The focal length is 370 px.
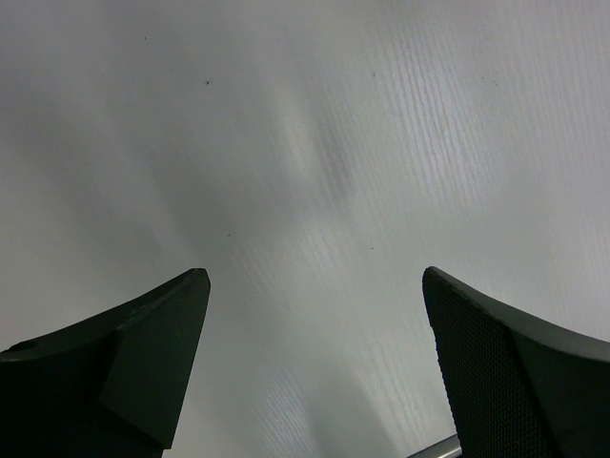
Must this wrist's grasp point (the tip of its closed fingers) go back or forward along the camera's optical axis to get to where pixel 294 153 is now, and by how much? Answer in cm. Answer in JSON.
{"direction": "forward", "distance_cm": 5.3}

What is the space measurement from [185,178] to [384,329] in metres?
0.157

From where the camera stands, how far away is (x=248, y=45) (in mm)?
182

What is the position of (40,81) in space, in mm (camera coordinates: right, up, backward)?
(-127, 70, -173)

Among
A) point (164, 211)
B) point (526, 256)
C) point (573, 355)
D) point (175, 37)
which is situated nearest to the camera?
point (573, 355)

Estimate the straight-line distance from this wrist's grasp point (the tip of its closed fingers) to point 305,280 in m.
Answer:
0.078

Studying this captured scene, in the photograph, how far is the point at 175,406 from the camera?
0.117m

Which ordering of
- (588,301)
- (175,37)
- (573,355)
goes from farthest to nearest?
(588,301) → (175,37) → (573,355)

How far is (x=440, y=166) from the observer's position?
21.8 cm

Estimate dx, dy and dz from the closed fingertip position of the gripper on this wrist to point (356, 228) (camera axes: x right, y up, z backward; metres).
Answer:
(0.027, 0.020, -0.072)

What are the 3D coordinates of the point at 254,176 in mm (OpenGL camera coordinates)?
(-30, 29, -203)

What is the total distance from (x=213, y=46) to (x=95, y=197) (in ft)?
0.321

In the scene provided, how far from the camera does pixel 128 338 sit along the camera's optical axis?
88mm

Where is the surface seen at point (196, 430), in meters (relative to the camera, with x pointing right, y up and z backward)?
(-0.076, -0.135, -0.248)

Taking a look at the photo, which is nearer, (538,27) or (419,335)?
(538,27)

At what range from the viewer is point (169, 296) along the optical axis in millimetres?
112

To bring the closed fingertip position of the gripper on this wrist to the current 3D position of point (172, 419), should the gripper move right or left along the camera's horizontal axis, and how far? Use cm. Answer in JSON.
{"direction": "left", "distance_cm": 4.3}

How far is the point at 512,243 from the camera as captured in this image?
24.2cm

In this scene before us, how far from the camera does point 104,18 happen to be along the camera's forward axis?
0.169 m

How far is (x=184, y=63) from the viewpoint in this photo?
0.180m

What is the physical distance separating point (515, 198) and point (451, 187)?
45 millimetres

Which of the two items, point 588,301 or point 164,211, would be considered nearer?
point 164,211

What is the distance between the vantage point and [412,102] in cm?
20.4

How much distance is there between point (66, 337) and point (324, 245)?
6.09 inches

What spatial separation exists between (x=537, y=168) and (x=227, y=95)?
7.45 inches

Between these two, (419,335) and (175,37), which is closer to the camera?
(175,37)

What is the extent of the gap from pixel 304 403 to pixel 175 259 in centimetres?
13.3
